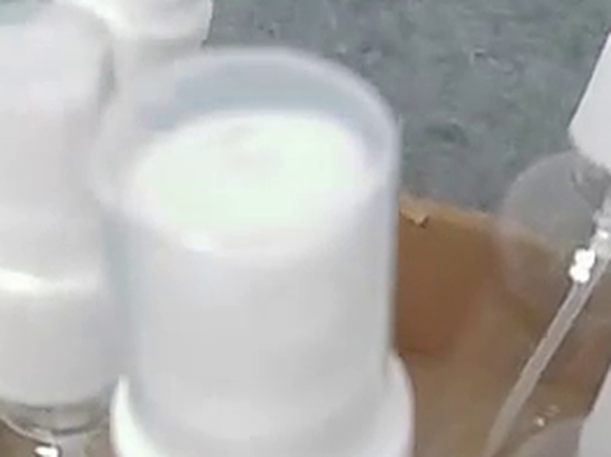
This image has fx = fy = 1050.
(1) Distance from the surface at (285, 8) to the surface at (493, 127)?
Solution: About 83mm.
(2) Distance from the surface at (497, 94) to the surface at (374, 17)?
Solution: About 51mm.
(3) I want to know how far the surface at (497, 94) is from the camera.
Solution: Somewhere near 338mm.
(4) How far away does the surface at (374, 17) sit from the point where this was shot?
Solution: Roughly 358mm from the viewpoint.
